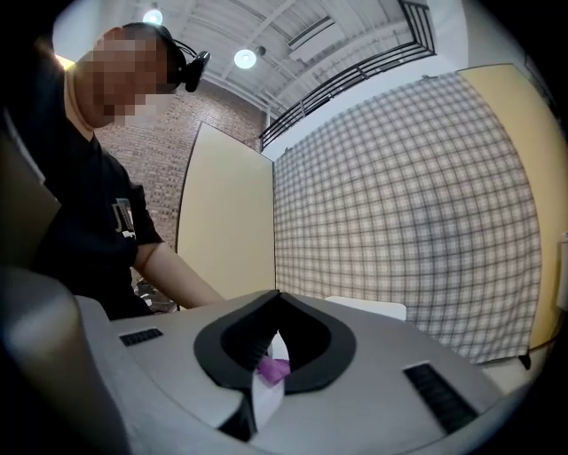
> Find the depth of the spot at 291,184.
1.234 meters
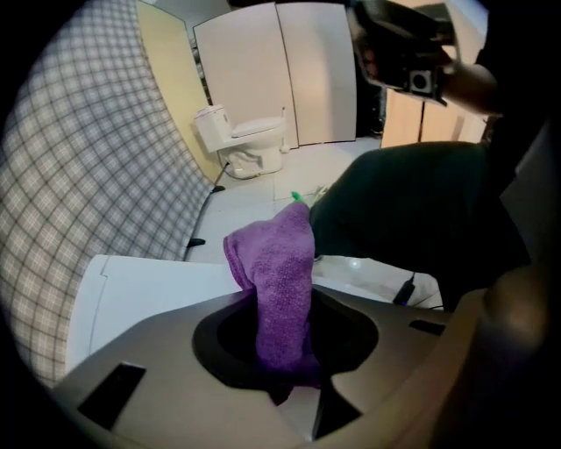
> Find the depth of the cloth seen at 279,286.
0.075 meters
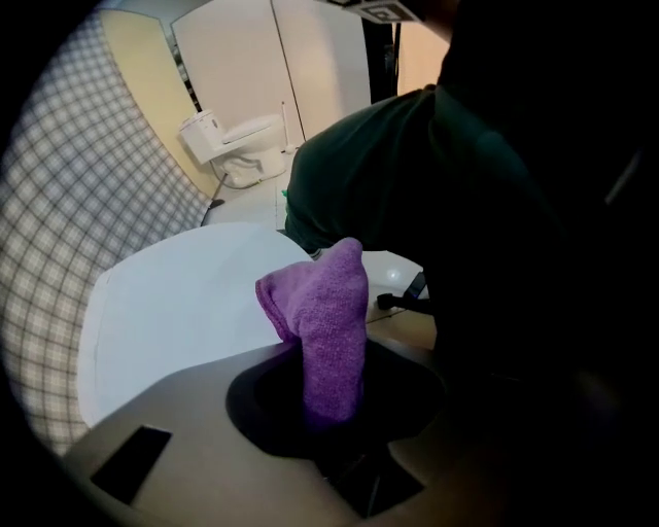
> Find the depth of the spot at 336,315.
0.079 meters
